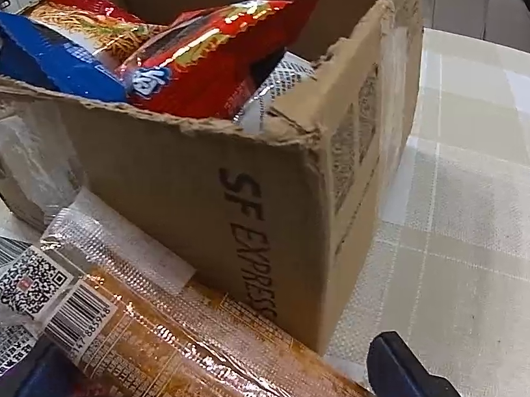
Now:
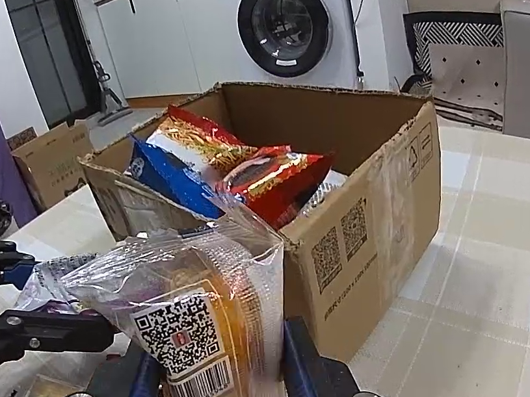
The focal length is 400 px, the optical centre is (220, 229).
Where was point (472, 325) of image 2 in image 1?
[479, 258]
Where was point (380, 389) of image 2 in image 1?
hidden
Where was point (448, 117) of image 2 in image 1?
hidden
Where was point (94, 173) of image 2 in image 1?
out of view
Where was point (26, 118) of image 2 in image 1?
out of view
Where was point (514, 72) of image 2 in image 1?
out of view
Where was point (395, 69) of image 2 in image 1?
out of view
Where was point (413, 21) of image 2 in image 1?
out of view
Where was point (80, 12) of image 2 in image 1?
out of view
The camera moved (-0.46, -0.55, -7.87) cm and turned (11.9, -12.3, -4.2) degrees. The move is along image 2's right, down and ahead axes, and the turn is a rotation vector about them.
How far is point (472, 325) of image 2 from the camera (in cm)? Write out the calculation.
Match in image 1: (479, 258)
Lens distortion: too large to triangulate
Depth ≈ 19.7 cm
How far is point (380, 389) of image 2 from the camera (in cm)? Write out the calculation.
Match in image 1: hidden, so can't triangulate
Depth ≈ 18.4 cm
